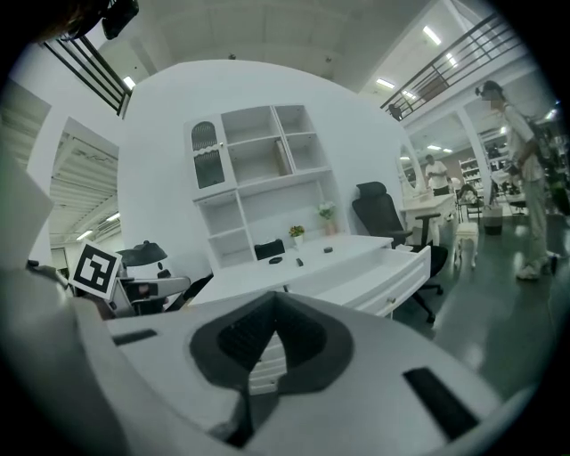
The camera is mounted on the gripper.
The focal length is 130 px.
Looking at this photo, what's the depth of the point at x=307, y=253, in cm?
Roughly 79.0 cm.
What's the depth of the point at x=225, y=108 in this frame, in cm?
About 100.3 cm from the camera.
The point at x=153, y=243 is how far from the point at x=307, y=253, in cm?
They're about 106.7 cm apart.
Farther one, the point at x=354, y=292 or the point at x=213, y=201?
That's the point at x=213, y=201.
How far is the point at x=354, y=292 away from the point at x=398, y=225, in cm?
Around 109.2 cm.
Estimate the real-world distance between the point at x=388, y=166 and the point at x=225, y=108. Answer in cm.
I get 194.1 cm.
